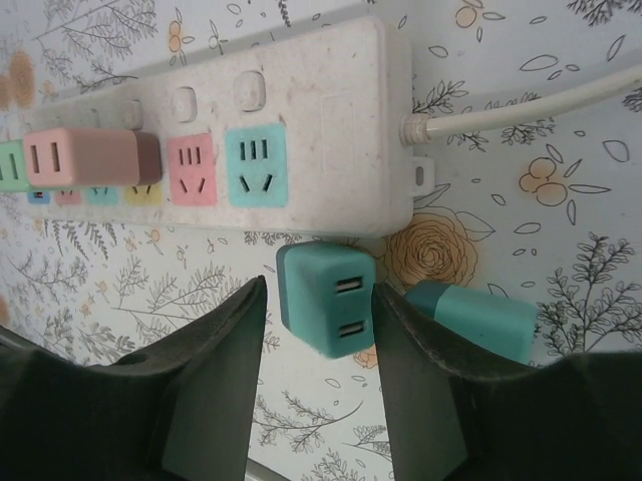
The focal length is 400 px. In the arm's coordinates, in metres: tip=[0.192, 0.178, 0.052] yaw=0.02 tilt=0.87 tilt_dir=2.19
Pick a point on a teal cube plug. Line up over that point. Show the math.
Teal cube plug: pixel (326, 311)
Spot straight below the gripper: (323, 287)
Gap right in the picture ≈ 0.002 m
Gap up in the picture ≈ -0.010 m
Picture right, in the arm's axes = (cos(yaw), sin(yaw)) = (cos(0.02), sin(0.02)) = (1.000, 0.020)
Picture up, in the arm's axes = (-sin(yaw), cos(yaw)) = (-0.020, 1.000)
Move = gap right × picture right + gap up × picture up = 0.002 × (1.000, 0.020) + (-0.010) × (-0.020, 1.000) = (0.002, -0.010) m
New position = tip + move = (0.192, 0.178) + (0.002, -0.010) = (0.194, 0.168) m
Distance to move = √(0.002² + (-0.010)²) = 0.010 m
Lined up before moving (within 0.02 m)? 0.010 < 0.02, so yes
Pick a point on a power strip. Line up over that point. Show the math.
Power strip: pixel (301, 110)
Spot straight below the gripper: (323, 287)
Gap right in the picture ≈ -0.014 m
Gap up in the picture ≈ 0.066 m
Picture right, in the arm's axes = (cos(yaw), sin(yaw)) = (cos(0.02), sin(0.02)) = (1.000, 0.020)
Picture up, in the arm's axes = (-sin(yaw), cos(yaw)) = (-0.020, 1.000)
Move = gap right × picture right + gap up × picture up = -0.014 × (1.000, 0.020) + 0.066 × (-0.020, 1.000) = (-0.015, 0.066) m
New position = tip + move = (0.192, 0.178) + (-0.015, 0.066) = (0.177, 0.244) m
Distance to move = √((-0.015)² + 0.066²) = 0.068 m
Lined up before moving (within 0.02 m)? 0.068 ≥ 0.02, so no
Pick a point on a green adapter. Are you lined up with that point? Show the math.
Green adapter: pixel (7, 165)
Spot straight below the gripper: (323, 287)
Gap right in the picture ≈ -0.160 m
Gap up in the picture ≈ 0.045 m
Picture right, in the arm's axes = (cos(yaw), sin(yaw)) = (cos(0.02), sin(0.02)) = (1.000, 0.020)
Picture up, in the arm's axes = (-sin(yaw), cos(yaw)) = (-0.020, 1.000)
Move = gap right × picture right + gap up × picture up = -0.160 × (1.000, 0.020) + 0.045 × (-0.020, 1.000) = (-0.161, 0.042) m
New position = tip + move = (0.192, 0.178) + (-0.161, 0.042) = (0.031, 0.220) m
Distance to move = √((-0.161)² + 0.042²) = 0.166 m
Lined up (within 0.02 m)? 0.166 ≥ 0.02, so no
